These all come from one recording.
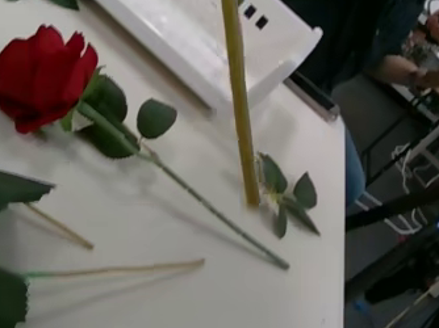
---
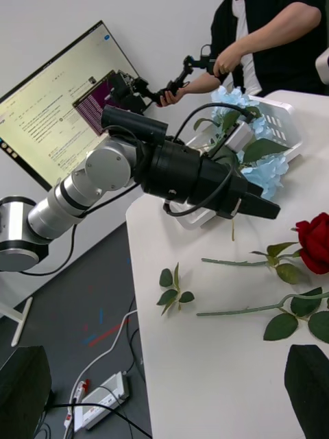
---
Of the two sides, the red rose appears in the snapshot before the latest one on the left.
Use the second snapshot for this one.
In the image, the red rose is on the right.
